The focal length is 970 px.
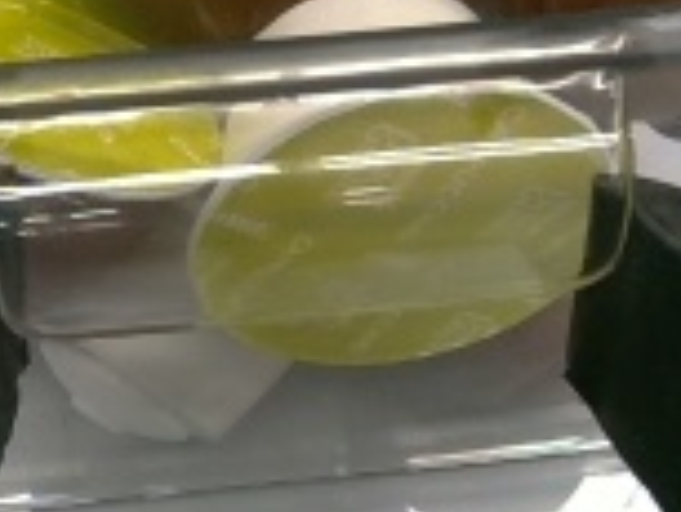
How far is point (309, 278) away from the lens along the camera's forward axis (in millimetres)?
96

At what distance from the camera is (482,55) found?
0.098 meters

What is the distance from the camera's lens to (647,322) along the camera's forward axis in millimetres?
99

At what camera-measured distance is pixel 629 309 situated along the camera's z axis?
4.00 inches

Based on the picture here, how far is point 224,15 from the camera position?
182 millimetres

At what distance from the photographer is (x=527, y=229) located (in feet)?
0.319

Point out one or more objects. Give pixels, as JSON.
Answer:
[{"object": "white capsule", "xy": [153, 385]}]

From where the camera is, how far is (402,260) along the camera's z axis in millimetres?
96
